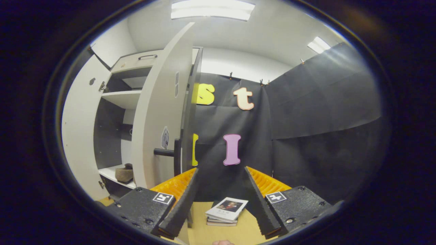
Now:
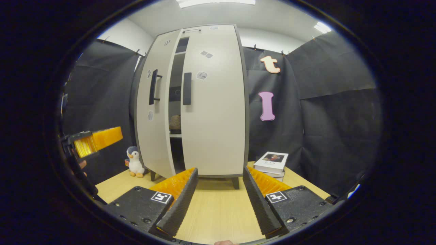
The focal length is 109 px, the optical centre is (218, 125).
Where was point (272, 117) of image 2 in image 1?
[237, 161]
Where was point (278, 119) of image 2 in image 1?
[243, 163]
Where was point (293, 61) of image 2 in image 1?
[271, 93]
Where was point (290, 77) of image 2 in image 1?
[264, 114]
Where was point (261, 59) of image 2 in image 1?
[234, 92]
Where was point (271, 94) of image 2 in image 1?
[238, 137]
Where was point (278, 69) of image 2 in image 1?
[252, 105]
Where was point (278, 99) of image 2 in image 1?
[246, 140]
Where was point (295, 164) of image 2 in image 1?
hidden
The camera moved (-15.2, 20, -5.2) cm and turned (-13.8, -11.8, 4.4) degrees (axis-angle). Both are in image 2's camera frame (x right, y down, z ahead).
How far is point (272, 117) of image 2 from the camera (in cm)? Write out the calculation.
Match in image 1: (237, 161)
Lens distortion: too large to triangulate
Depth by eye ~ 93.1 cm
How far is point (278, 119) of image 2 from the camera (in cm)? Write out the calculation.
Match in image 1: (243, 163)
Lens distortion: too large to triangulate
Depth by eye ~ 94.7 cm
